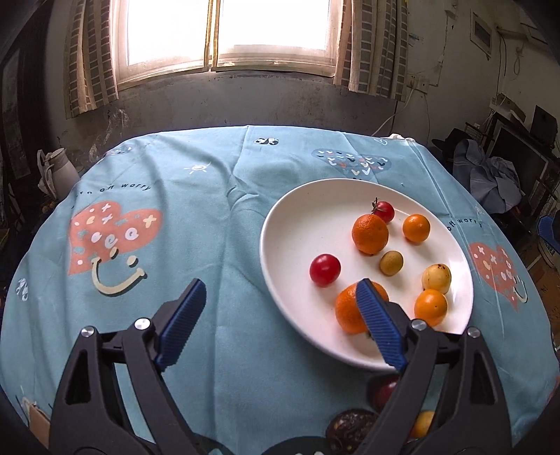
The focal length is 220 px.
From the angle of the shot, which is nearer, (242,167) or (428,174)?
(242,167)

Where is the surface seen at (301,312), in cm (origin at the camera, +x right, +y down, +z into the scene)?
(1.8, 7.5, 16.7)

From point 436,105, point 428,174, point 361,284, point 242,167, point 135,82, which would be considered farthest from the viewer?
point 436,105

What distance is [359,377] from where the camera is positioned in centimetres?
13.6

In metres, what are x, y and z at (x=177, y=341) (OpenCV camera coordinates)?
(-0.042, 0.049, 0.071)

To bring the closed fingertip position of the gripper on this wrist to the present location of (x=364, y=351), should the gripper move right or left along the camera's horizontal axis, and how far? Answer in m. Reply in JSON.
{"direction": "right", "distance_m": 0.070}

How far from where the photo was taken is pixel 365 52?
0.564 m

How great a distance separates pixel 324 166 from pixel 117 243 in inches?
12.99

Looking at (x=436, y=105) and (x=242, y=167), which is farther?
(x=436, y=105)

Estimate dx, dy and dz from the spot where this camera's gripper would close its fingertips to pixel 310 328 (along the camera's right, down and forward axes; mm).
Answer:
(24, 49, 23)

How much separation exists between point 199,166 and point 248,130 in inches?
8.44

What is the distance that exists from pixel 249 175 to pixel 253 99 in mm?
730

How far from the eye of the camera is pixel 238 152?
398 millimetres

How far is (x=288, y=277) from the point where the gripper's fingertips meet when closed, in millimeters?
69

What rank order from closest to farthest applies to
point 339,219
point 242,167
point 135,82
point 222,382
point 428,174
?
point 222,382
point 339,219
point 242,167
point 428,174
point 135,82

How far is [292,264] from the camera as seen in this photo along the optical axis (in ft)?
0.696

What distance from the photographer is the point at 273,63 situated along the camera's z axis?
748 millimetres

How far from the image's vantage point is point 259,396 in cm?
12.5

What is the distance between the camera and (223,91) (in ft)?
2.662

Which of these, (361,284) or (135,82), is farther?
(135,82)

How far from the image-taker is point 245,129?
0.505 metres

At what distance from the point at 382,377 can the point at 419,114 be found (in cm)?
128.2

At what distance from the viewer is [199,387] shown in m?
0.122

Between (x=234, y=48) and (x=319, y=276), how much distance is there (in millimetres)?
986

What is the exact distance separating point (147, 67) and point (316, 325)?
1184mm

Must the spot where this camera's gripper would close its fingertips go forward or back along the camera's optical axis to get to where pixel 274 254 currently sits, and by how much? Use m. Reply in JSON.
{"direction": "forward", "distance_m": 0.073}

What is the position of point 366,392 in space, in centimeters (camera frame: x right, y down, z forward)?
(7.2, 14.2, 12.6)
